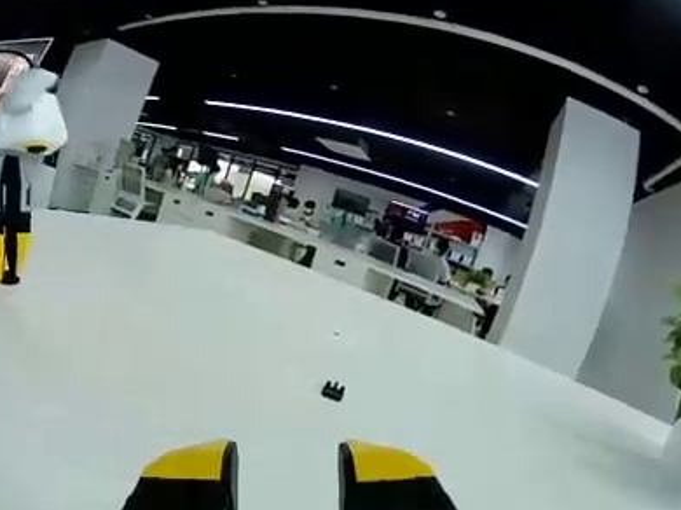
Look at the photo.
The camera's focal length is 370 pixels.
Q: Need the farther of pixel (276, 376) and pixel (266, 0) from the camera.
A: pixel (266, 0)
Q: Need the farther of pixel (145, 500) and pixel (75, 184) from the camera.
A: pixel (75, 184)
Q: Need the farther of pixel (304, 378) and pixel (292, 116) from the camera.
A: pixel (292, 116)
